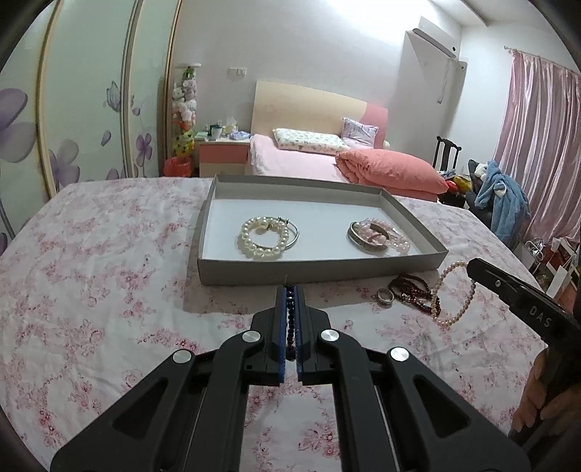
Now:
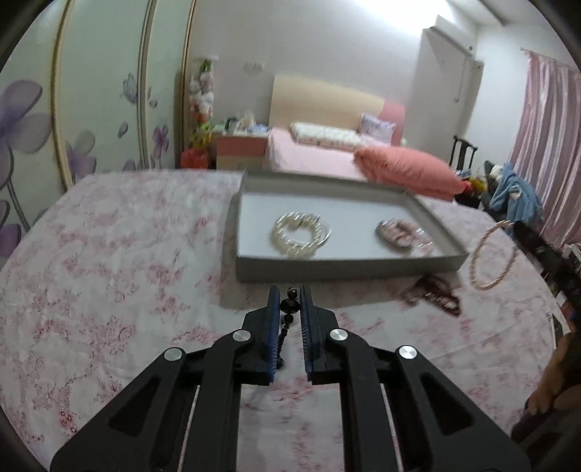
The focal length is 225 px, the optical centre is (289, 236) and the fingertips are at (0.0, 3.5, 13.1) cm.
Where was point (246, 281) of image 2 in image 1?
[210, 285]
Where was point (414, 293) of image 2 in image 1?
[387, 293]
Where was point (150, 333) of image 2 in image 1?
[118, 336]
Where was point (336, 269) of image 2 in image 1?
[304, 270]
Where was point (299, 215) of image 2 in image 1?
[267, 218]
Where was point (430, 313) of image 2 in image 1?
[406, 313]
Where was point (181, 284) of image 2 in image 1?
[148, 288]
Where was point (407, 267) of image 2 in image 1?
[381, 266]
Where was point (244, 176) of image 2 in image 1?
[214, 181]
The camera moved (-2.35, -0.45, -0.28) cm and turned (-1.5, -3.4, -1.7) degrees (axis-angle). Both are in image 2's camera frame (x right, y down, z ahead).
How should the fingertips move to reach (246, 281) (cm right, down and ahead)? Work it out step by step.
Same point in image 1: (210, 285)
Lens distortion: too large to triangulate
Estimated depth: about 21.5 cm
Right of the camera: about -4.3 cm
Down from the camera: about 4.5 cm
Offset = (right, down, depth) - fingertips = (-4.3, 4.5, 21.5) - (0.0, 3.5, 13.1) = (-4.3, 1.0, 8.4) cm
Between the fingers? no
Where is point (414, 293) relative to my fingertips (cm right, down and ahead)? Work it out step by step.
Same point in image 1: (387, 293)
Lens distortion: too large to triangulate
Estimated depth: about 23.1 cm
Right of the camera: about 14.8 cm
Down from the camera: about 6.8 cm
Offset = (right, down, depth) - fingertips = (14.8, 6.8, 23.1) - (0.0, 3.5, 13.1) = (14.8, 3.3, 10.0) cm
Between the fingers? no
